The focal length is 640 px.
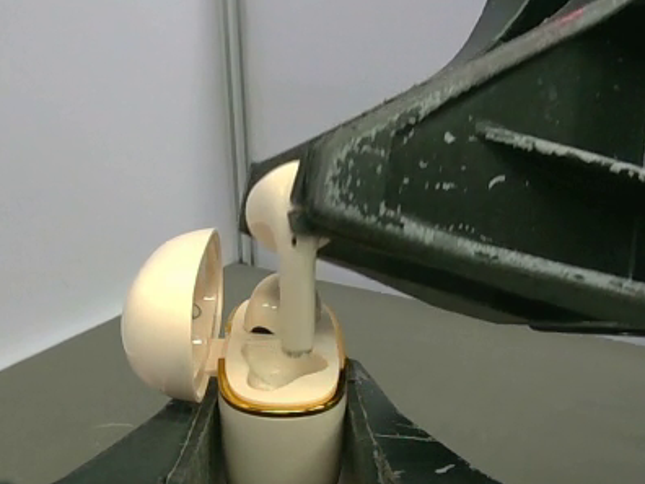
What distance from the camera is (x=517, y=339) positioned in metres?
0.77

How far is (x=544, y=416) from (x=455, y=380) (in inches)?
3.92

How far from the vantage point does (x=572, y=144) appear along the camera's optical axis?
0.12 meters

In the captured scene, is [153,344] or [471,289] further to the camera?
[471,289]

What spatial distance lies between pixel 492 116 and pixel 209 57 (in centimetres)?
93.4

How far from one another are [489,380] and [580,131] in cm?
58.8

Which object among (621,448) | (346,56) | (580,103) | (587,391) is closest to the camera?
(580,103)

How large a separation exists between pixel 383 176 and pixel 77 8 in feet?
2.59

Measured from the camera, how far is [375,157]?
10.0 cm

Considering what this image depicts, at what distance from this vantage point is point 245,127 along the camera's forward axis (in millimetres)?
1041

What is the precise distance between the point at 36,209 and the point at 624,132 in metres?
0.75

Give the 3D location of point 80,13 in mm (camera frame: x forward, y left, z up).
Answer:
(781, 297, 278)

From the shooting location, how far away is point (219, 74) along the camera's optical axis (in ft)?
3.31

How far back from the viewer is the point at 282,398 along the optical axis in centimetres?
10.2

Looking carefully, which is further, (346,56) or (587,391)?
(346,56)

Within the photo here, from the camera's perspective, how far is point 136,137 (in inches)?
34.69

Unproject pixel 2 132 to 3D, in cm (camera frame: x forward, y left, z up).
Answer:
(70.9, 36.4, 12.4)

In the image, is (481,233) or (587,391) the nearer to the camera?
(481,233)

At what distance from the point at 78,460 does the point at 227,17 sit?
702 millimetres

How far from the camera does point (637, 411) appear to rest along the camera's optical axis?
2.015 feet

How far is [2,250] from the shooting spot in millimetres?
723

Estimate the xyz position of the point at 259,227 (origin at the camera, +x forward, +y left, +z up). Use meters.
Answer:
(0.109, 0.011, 0.002)

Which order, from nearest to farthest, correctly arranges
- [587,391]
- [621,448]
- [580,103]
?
1. [580,103]
2. [621,448]
3. [587,391]
